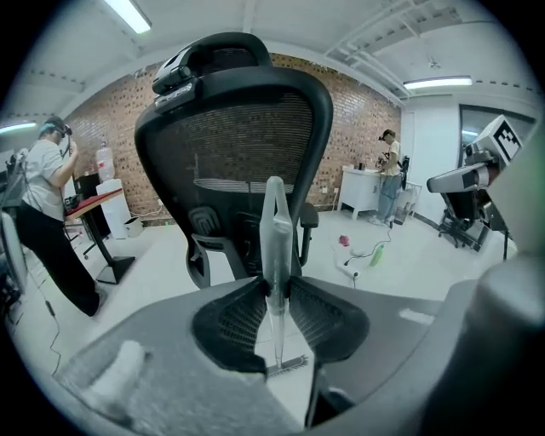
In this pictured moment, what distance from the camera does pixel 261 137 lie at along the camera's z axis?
0.694 ft

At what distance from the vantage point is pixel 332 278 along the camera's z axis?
3.083 feet

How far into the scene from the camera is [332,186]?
2.047 m

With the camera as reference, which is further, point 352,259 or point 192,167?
point 352,259

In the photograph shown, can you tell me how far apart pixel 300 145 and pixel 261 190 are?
0.126 m

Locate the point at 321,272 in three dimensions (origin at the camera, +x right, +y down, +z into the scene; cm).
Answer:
(39.6, 47.9, 100.2)

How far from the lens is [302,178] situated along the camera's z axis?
0.235m

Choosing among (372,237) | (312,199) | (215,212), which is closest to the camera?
(215,212)

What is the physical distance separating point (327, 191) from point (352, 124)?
1.231 m

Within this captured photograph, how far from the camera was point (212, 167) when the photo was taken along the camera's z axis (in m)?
0.263

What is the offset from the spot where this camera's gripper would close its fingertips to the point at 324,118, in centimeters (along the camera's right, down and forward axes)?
(7.0, -20.7, 5.8)

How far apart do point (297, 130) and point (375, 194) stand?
7.505 feet

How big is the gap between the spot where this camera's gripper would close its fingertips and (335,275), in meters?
1.086

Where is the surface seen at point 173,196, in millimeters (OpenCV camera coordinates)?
(-311, -60, 332)

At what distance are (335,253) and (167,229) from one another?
220.4cm

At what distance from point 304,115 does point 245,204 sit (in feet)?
0.754

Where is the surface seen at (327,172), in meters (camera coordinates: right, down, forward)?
(0.847, -0.698, 1.925)

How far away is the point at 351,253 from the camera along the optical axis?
3.894ft

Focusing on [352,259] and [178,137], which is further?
[352,259]

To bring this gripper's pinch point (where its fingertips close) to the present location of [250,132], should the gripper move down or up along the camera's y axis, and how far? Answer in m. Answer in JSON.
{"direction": "up", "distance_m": 0.205}

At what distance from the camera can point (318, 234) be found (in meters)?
1.529

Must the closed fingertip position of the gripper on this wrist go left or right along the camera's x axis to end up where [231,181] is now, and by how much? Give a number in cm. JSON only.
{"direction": "left", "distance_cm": 10.8}

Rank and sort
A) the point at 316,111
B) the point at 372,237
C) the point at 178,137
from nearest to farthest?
the point at 316,111 < the point at 178,137 < the point at 372,237

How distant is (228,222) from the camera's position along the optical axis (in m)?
0.363

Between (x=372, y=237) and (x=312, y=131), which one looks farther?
(x=372, y=237)

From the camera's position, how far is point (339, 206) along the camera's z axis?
7.203 feet

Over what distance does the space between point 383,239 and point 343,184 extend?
43.31 inches
